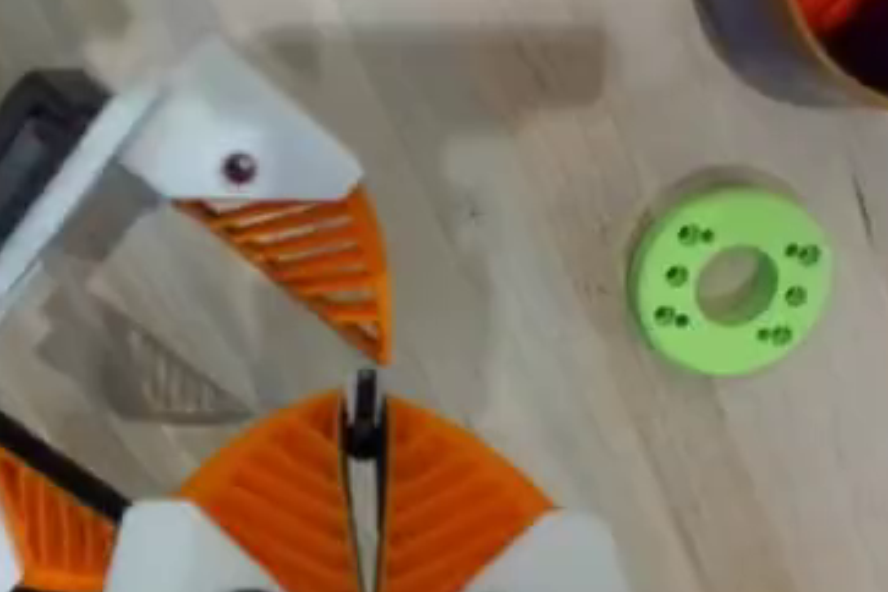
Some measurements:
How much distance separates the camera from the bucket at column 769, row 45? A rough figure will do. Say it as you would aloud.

thirty-four centimetres

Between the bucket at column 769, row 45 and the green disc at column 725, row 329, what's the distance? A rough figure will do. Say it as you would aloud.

thirteen centimetres

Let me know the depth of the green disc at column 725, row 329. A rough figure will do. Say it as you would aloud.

forty-two centimetres

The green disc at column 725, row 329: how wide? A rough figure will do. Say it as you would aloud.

nine centimetres

